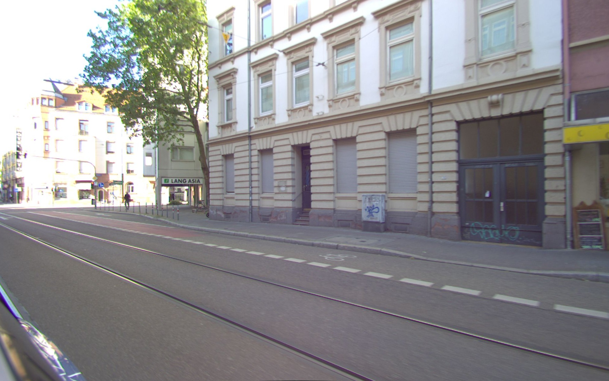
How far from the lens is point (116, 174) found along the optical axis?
2249 inches

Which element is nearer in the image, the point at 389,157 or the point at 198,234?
the point at 389,157

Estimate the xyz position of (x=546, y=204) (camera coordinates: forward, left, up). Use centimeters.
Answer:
(839, -654, -39)

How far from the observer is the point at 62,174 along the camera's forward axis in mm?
53604

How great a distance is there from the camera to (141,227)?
16247mm

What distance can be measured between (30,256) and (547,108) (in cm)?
1380

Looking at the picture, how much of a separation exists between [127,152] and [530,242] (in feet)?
206

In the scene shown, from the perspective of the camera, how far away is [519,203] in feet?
28.9

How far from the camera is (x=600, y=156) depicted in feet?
24.7

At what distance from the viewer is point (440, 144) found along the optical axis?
9861 millimetres

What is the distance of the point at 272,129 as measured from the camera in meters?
14.6

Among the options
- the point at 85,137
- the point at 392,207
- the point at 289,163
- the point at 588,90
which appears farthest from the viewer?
the point at 85,137

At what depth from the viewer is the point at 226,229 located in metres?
13.5

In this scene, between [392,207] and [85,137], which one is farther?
[85,137]

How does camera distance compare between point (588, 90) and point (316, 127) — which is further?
point (316, 127)

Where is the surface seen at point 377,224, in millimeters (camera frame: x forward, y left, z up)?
(10992, -2707, -1175)

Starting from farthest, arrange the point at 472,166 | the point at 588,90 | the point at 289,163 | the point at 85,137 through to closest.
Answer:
the point at 85,137 > the point at 289,163 > the point at 472,166 > the point at 588,90

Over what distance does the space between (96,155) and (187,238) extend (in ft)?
181

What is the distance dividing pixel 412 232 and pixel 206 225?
32.2 feet

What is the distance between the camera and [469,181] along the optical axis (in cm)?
959

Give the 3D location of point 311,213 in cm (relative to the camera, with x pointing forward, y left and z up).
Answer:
(1329, -50, -98)

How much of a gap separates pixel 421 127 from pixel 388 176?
1929 mm

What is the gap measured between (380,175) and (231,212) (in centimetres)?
867
